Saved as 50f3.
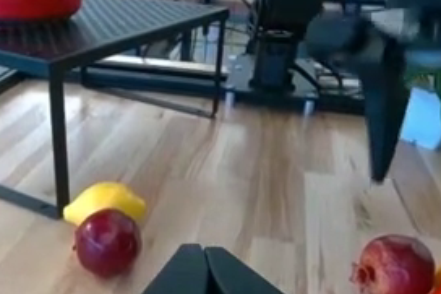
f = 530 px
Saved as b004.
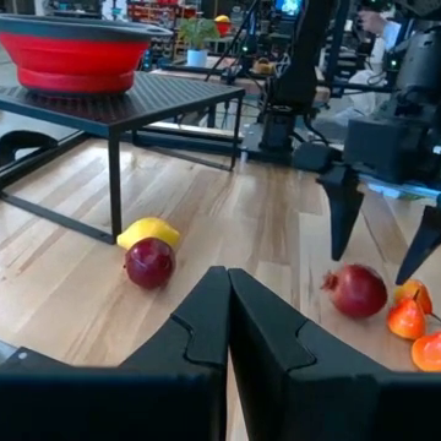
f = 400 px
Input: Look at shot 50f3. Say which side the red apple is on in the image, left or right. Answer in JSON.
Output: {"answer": "left"}
